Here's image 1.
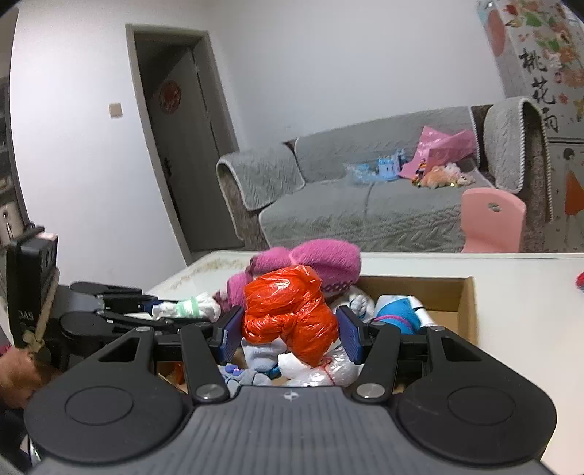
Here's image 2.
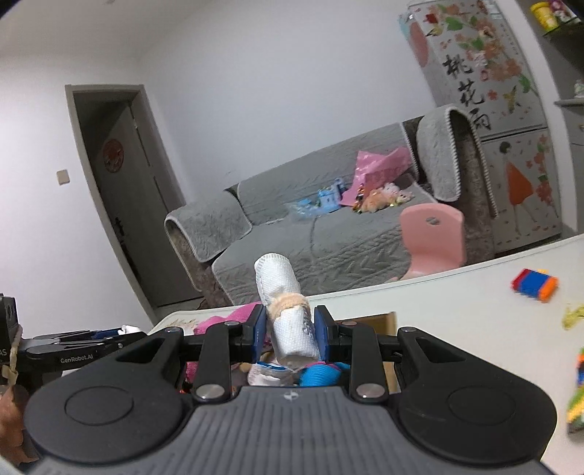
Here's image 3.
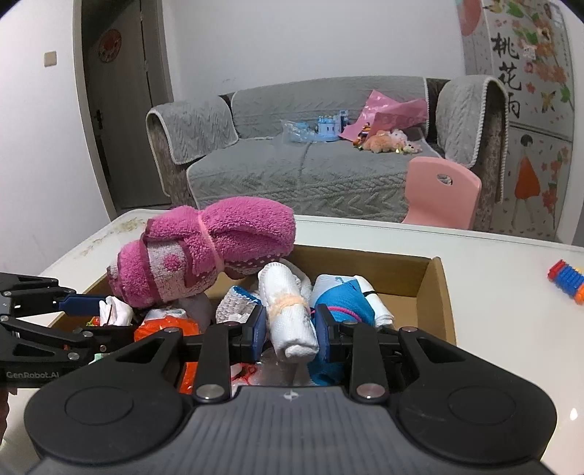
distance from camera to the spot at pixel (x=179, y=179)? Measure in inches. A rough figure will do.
50in
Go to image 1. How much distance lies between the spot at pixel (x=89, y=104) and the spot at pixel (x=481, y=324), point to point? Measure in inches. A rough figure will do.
71in
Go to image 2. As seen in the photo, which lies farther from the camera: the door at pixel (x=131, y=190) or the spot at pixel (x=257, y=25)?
The door at pixel (x=131, y=190)
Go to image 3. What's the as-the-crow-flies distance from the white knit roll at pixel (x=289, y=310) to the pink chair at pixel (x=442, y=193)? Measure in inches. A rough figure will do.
27in
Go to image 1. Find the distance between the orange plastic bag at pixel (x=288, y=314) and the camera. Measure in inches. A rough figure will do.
5in
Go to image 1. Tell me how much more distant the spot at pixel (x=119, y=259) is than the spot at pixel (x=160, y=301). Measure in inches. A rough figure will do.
42in
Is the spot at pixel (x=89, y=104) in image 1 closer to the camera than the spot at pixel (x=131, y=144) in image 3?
Yes
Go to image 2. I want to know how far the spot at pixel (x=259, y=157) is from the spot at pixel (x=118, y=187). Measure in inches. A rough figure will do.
55in
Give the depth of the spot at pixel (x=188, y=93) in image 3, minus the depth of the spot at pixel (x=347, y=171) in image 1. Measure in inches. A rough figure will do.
13in
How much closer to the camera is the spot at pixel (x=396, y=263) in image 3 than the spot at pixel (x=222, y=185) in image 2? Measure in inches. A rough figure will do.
68in
